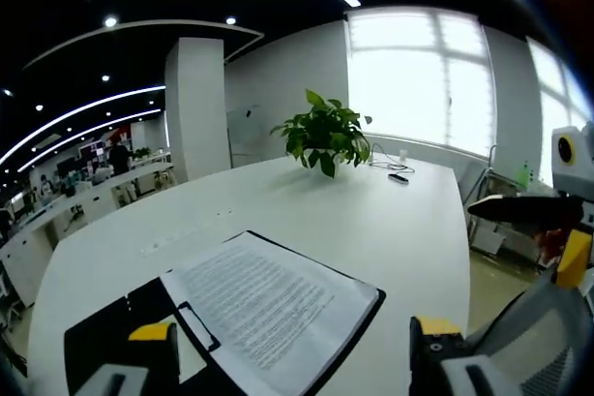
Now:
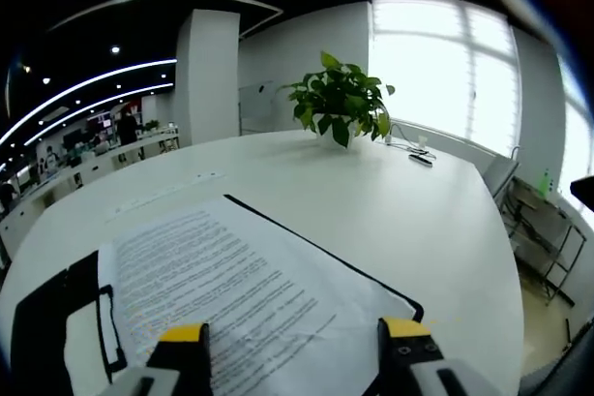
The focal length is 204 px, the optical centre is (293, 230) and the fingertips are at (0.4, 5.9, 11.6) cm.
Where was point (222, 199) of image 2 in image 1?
[246, 235]
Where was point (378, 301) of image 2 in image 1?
[360, 291]
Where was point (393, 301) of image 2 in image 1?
[369, 291]
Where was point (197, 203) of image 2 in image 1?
[230, 239]
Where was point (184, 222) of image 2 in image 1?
[229, 254]
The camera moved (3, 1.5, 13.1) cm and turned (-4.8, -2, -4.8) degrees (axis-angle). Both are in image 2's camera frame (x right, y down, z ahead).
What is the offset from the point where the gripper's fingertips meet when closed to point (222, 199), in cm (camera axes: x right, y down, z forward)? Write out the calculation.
Same point in image 1: (246, 235)
Lens distortion: too large to triangulate
Depth ~ 29.1 cm
Right of the camera ~ -10.7 cm
Down from the camera ~ -4.5 cm
From the fingertips = (right, down, depth) - fingertips = (-10.7, -4.5, 29.1) - (0.4, 5.9, 11.6) = (-11.1, -10.4, 17.5) cm
Would the fingertips close on that exact spot? no
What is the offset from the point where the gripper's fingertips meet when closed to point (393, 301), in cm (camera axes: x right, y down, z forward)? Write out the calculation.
Same point in image 1: (369, 291)
Lens distortion: too large to triangulate
Depth ~ 13.4 cm
Right of the camera ~ 7.5 cm
Down from the camera ~ 5.4 cm
From the fingertips = (right, down, depth) - fingertips = (7.5, 5.4, 13.4) - (0.4, 5.9, 11.6) = (7.1, -0.5, 1.8) cm
Would the fingertips close on that exact spot? no
